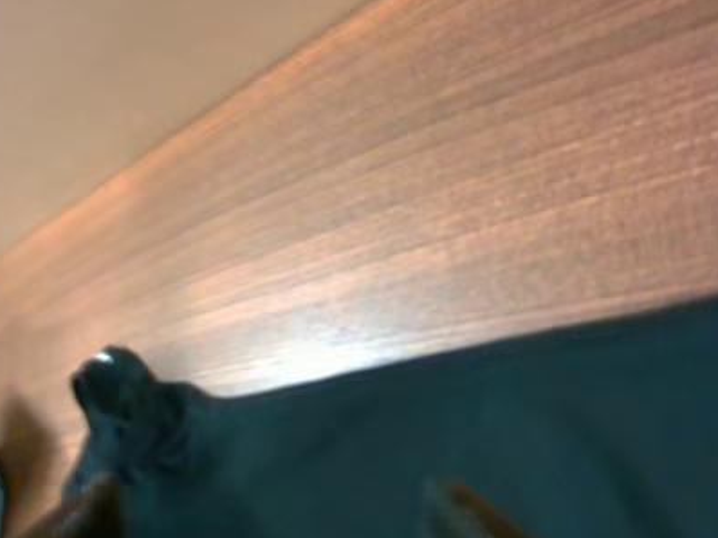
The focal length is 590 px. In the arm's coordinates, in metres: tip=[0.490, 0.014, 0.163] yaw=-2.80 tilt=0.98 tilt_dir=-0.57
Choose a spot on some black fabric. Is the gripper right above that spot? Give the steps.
Black fabric: pixel (659, 434)
Where the gripper would land: (603, 481)
Gap right in the image: about 0.021 m
Gap up in the image: about 0.016 m
Image right, in the arm's axes = (cos(yaw), sin(yaw)) = (cos(-2.80), sin(-2.80)) = (-0.942, -0.335)
Image up, in the arm's axes = (-sin(yaw), cos(yaw)) = (0.335, -0.942)
Move = gap right * image right + gap up * image up = 0.021 * (-0.942, -0.335) + 0.016 * (0.335, -0.942) = (-0.014, -0.022) m
Target = tip + move = (0.490, 0.014) + (-0.014, -0.022) = (0.476, -0.008) m
Distance to move = sqrt((-0.014)^2 + (-0.022)^2) = 0.026 m
Lined up (within 0.02 m)? 0.026 >= 0.02, so no
